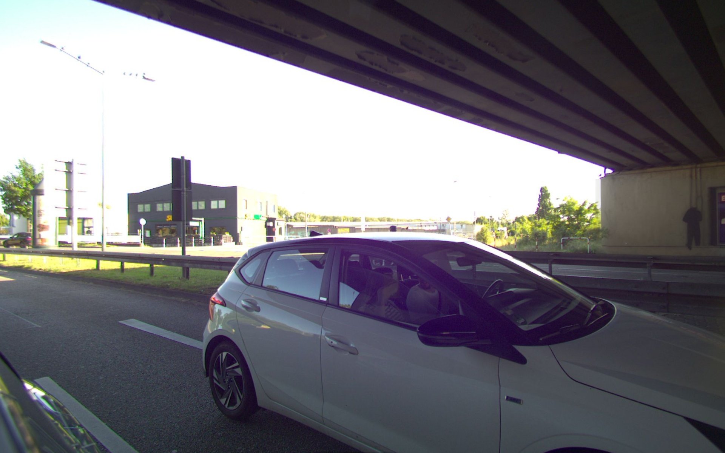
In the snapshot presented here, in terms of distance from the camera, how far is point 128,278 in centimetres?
1113

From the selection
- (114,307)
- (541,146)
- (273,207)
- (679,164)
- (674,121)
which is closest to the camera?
(114,307)

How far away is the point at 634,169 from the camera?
20.9 metres

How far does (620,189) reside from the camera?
20946 millimetres

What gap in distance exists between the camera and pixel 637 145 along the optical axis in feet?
53.3

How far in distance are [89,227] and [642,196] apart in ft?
236

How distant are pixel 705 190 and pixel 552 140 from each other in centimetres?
993

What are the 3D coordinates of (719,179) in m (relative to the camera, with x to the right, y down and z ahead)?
(17.66, -2.17, 18.37)

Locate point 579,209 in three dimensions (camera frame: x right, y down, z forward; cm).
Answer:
(2851, -198, 4820)

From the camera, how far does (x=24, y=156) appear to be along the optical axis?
1700 inches

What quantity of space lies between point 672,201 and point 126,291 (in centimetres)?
2450

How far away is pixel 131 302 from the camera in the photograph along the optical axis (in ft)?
27.1

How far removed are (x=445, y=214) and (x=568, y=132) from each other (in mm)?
16748

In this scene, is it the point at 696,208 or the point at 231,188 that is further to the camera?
the point at 231,188

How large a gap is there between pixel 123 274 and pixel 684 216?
994 inches

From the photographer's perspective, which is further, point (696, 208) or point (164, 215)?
point (164, 215)

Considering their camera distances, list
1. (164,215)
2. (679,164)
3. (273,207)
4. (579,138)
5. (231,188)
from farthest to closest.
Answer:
(273,207), (164,215), (231,188), (679,164), (579,138)

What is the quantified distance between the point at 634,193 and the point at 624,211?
47.4 inches

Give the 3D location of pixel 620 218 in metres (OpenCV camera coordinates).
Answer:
(14.67, -0.36, 20.93)

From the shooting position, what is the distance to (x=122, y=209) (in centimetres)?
6594

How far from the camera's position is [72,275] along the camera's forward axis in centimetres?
1279

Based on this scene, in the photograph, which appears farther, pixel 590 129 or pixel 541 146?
pixel 541 146

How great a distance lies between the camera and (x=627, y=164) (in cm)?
2049
